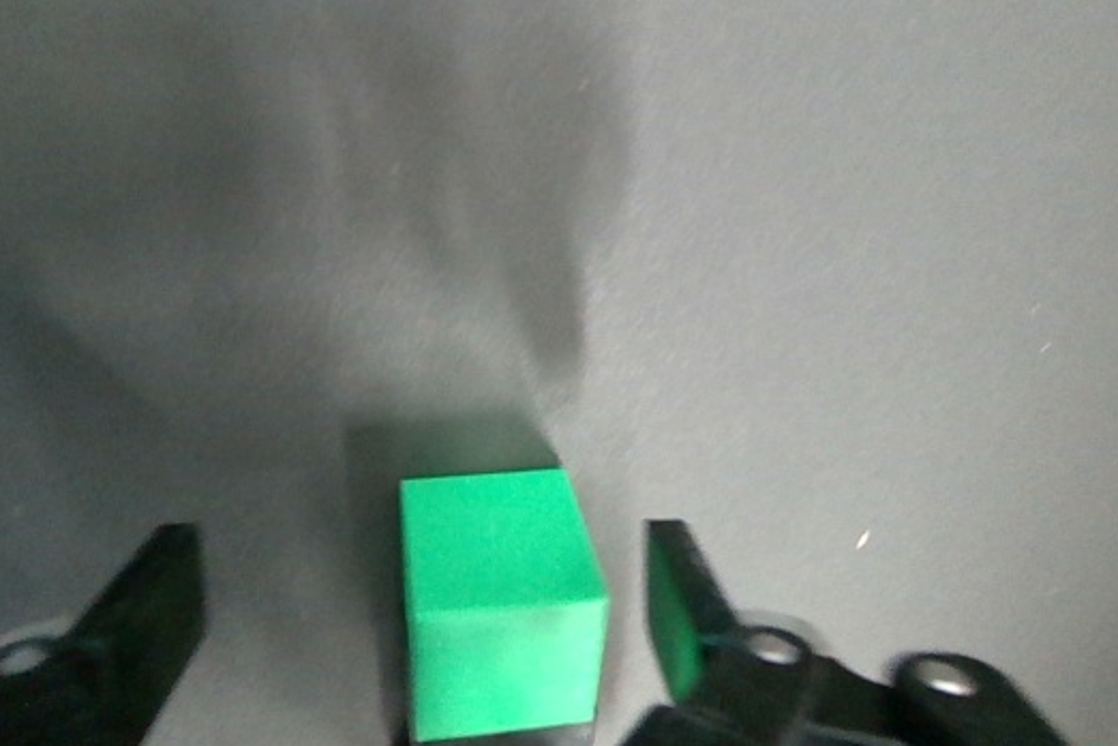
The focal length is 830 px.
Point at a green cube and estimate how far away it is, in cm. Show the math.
Location: (506, 601)
Edges: (500, 474), (512, 729)
Span in the image = √((512 - 500)² + (729 - 474)²) = 255 px
True span ≈ 4.5 cm
Depth = focal length × true span / span in the image = 830 × 4.5 / 255 = 14.6 cm
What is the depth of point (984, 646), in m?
0.234
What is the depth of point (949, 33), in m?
0.142
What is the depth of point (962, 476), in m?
0.198
